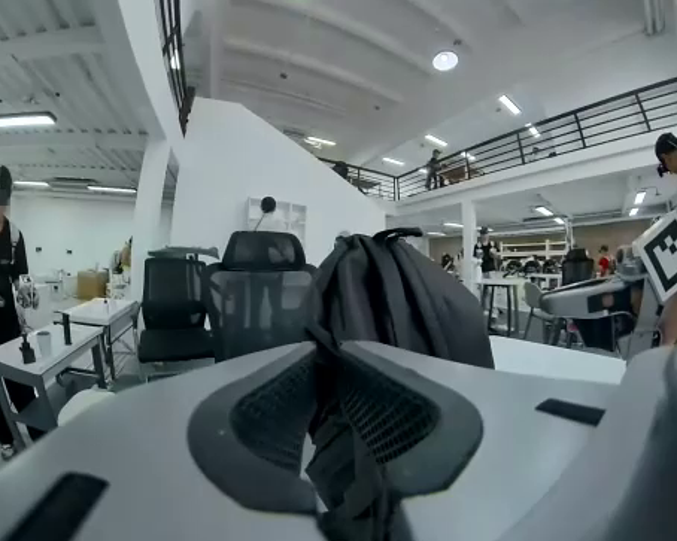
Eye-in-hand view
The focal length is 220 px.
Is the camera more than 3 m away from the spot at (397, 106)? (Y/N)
Y.
